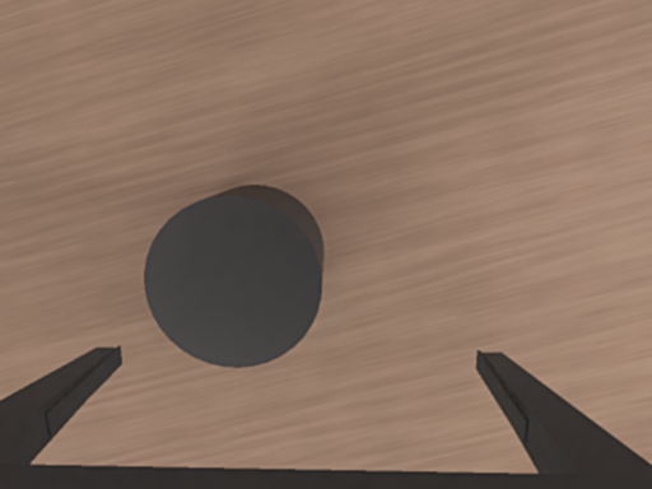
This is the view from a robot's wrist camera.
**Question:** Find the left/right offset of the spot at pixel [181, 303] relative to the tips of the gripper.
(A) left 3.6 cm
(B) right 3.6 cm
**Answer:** (A)

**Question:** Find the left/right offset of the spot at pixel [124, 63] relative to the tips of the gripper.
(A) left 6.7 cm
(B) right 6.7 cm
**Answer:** (A)

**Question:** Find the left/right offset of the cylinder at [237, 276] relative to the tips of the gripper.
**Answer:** Left 1.9 cm

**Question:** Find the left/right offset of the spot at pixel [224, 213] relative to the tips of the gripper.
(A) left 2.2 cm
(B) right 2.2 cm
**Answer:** (A)

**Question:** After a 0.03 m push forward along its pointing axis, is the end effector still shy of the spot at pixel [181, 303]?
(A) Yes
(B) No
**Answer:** (B)

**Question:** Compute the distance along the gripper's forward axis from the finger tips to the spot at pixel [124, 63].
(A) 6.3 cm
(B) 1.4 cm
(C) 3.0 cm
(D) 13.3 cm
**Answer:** (A)

